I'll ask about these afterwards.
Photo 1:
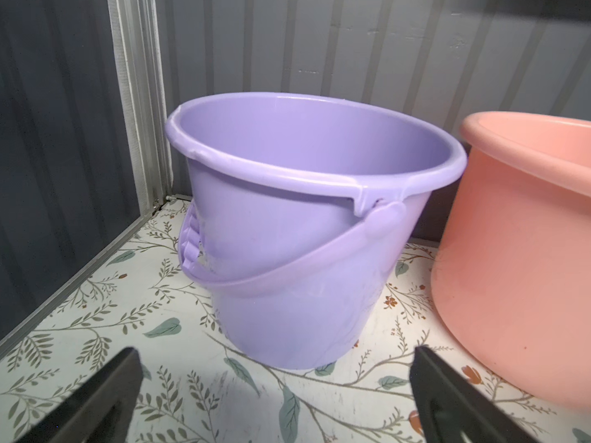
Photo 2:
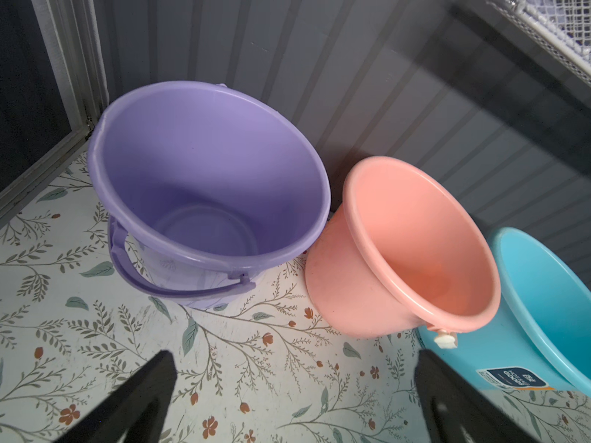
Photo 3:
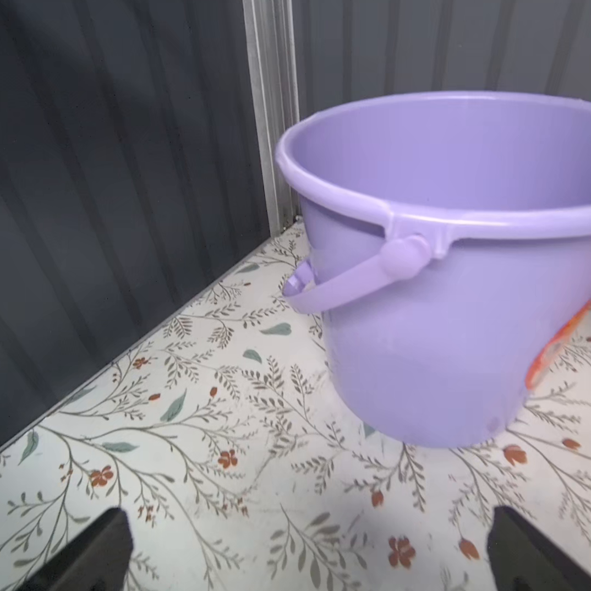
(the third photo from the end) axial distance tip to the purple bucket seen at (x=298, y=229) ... 2.3 inches
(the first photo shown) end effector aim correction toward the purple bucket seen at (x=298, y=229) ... 0.5 inches right, then 0.5 inches up
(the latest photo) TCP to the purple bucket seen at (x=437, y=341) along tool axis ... 3.8 inches
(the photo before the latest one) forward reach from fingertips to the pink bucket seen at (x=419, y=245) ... 10.7 inches
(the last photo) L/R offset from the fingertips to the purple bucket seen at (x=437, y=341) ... 2.6 inches right
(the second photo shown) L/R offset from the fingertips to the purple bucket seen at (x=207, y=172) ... 4.7 inches left
